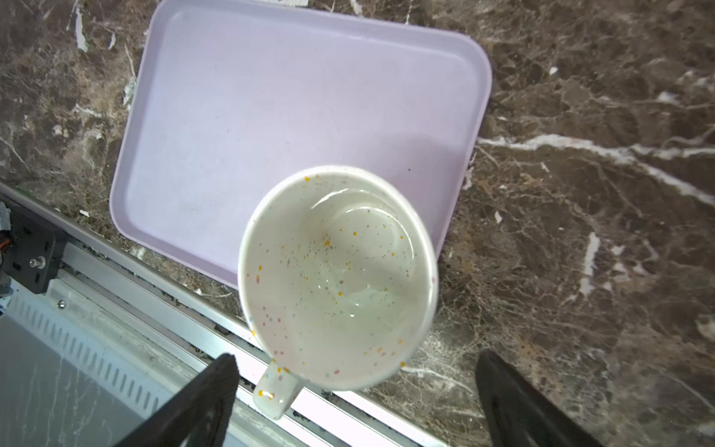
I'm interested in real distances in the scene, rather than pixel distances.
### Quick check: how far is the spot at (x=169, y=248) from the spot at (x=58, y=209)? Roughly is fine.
It comes to 17 cm.

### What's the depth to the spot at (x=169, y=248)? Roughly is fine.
About 24 cm.

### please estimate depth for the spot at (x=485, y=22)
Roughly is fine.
18 cm.

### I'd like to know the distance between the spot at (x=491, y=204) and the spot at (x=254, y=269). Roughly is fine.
About 16 cm, straight-line.

